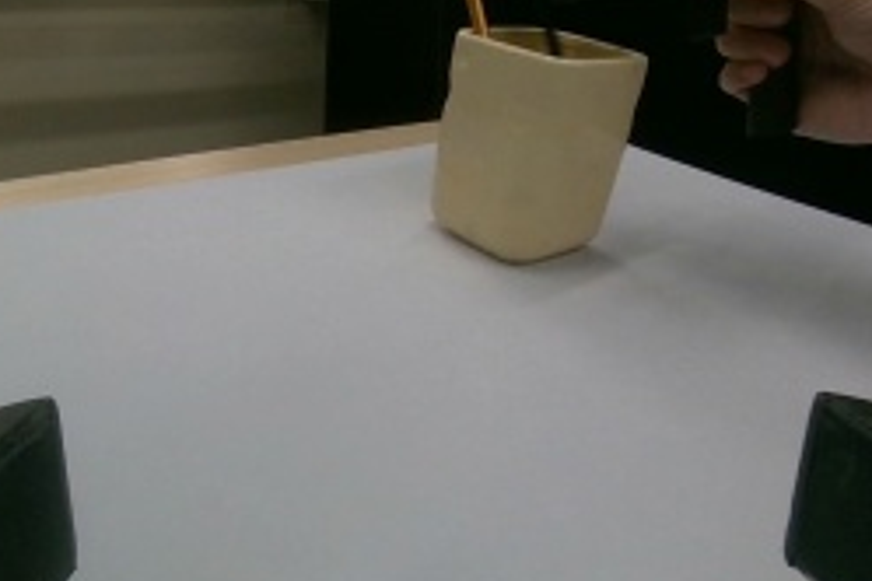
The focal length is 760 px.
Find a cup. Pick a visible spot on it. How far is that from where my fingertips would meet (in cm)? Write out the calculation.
Where the fingertips would meet: pixel (424, 418), depth ≈ 11.2 cm
Cup: pixel (537, 117), depth ≈ 37.4 cm
Ahead = object depth - fingertip depth = 37.4 - 11.2 = 26.2 cm
Right of the fingertips ≈ 8.1 cm
Down from the fingertips ≈ -13.3 cm
Straight-line distance = √(ahead² + right² + down²) = √(26.2² + 8.1² + (-13.3)²) = 30.5 cm
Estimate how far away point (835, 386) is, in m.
0.349
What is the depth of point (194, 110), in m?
1.645
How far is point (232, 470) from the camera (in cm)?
25.7
